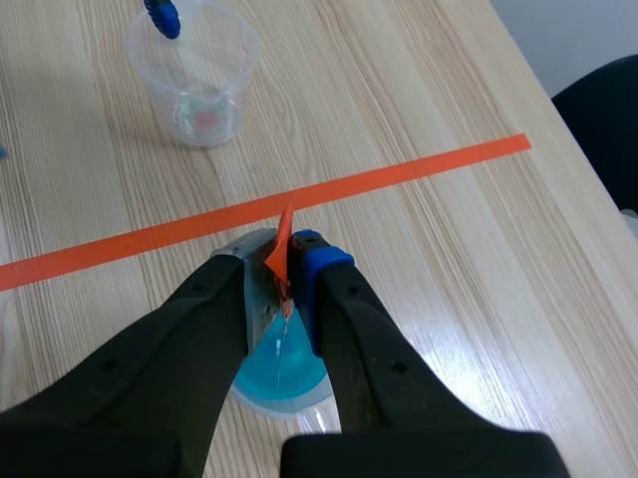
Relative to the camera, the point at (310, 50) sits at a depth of 42.1 cm.
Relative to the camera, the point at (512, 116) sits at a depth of 44.7 cm.
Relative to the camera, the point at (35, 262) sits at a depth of 29.7 cm.
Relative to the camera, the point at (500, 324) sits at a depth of 36.0 cm.
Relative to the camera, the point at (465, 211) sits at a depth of 39.3 cm.
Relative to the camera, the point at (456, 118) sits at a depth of 43.0 cm.
